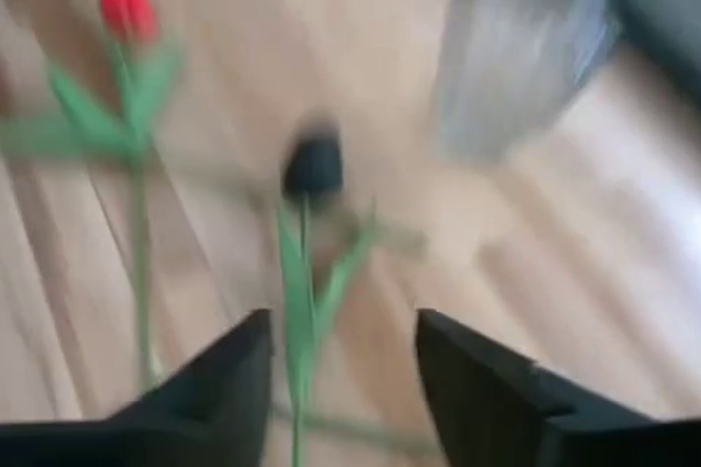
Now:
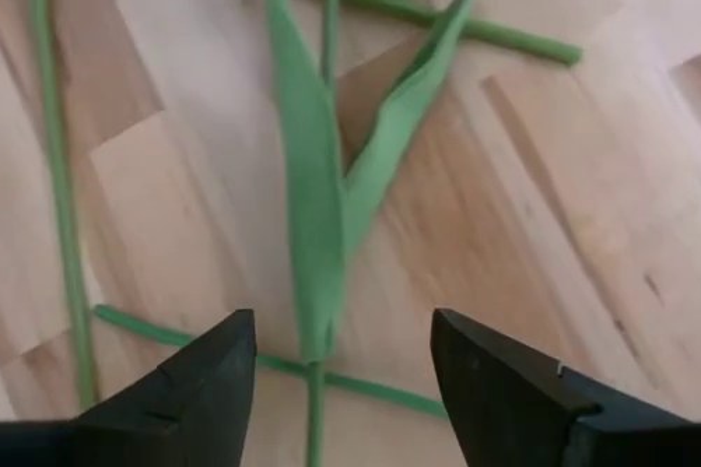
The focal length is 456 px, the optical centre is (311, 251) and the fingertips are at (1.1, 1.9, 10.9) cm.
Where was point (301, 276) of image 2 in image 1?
[290, 352]
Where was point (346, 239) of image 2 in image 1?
[315, 332]
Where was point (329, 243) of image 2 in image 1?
[306, 329]
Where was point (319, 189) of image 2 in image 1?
[301, 300]
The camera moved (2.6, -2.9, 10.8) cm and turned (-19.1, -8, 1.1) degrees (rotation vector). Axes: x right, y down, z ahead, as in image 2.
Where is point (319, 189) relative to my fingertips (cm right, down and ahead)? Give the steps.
In image 1: (301, 300)
Lens distortion: small
Corrected for the turn = (301, 300) rotated by (19.1, 8, -1.1) degrees = (365, 145)
Shift in x = 365 - 319 = 46 px
Pixels from centre = 365 - 311 = 54 px
Depth = (focal length * move right - pixels from centre * move ahead) / shift = (456 * 2.6 - 54 * 10.8) / 46 = (1185.6 - 583.2) / 46 = 602.4 / 46 = 13.1 cm
Right of the camera = (x - centre x) * depth / focal length = (319 - 311) * 13.1 / 456 = 0.2 cm
Down from the camera = (y - centre y) * depth / focal length = (189 - 251) * 13.1 / 456 = -1.8 cm
From the fingertips = (right, down, depth) - fingertips = (0.2, -1.8, 13.1) - (1.1, 1.9, 10.9) = (-0.9, -3.7, 2.2) cm
Between the fingers? no
